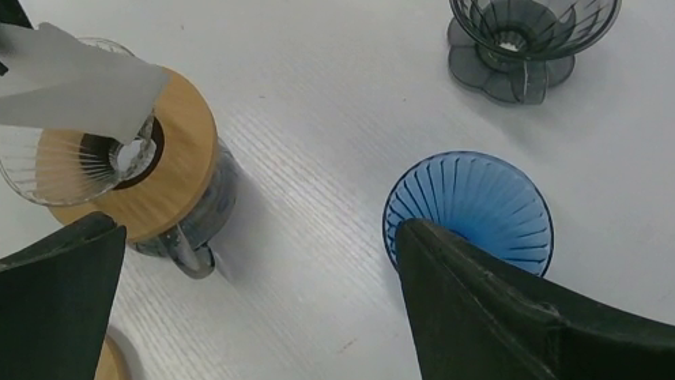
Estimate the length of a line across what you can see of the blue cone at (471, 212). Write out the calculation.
True span ≈ 9.3 cm
Endpoints: (384, 211), (550, 214)
Apparent span = √((550 − 384)² + (214 − 211)²) = 166 px
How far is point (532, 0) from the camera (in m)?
0.394
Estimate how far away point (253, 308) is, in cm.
39.3
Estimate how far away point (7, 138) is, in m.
0.299
